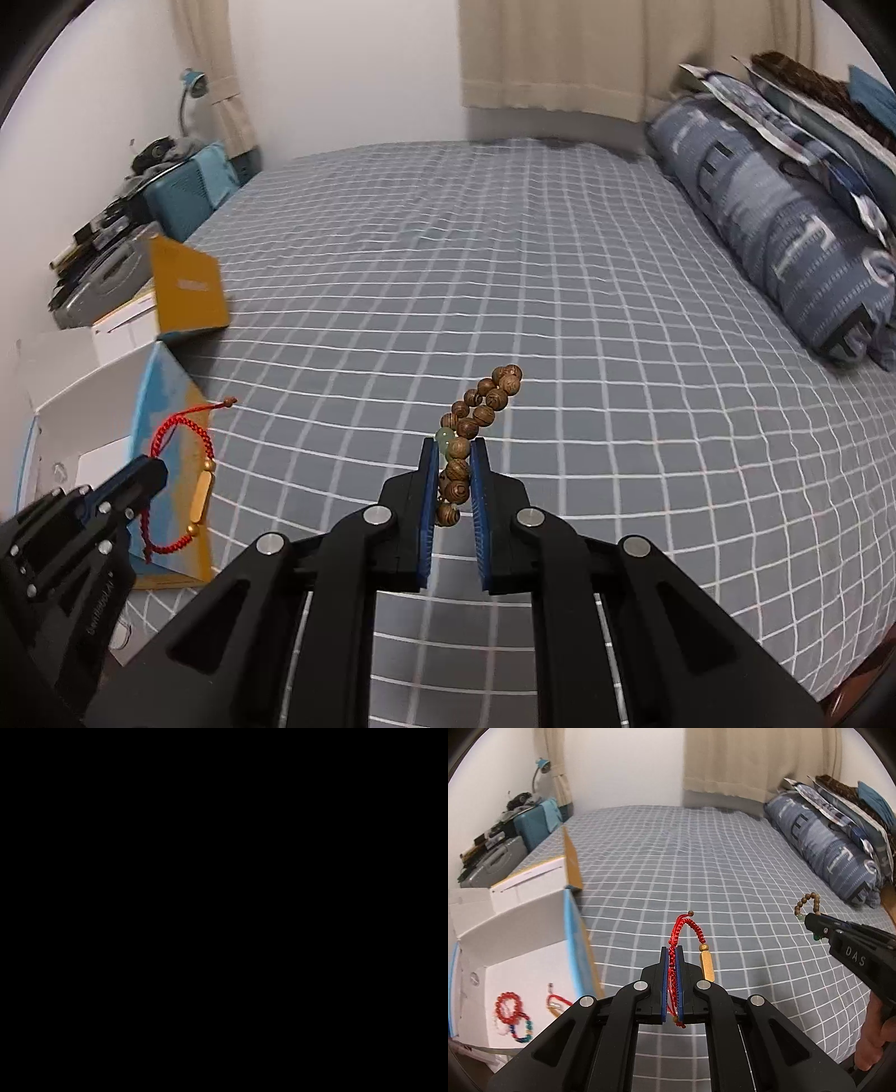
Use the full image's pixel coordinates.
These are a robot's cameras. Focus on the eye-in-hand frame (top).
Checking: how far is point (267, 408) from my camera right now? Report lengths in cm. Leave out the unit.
35.0
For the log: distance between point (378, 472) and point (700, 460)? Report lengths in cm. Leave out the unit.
31.3
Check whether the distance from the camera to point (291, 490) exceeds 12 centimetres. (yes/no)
Yes
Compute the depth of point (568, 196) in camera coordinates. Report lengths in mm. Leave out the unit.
719
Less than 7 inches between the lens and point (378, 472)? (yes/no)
No
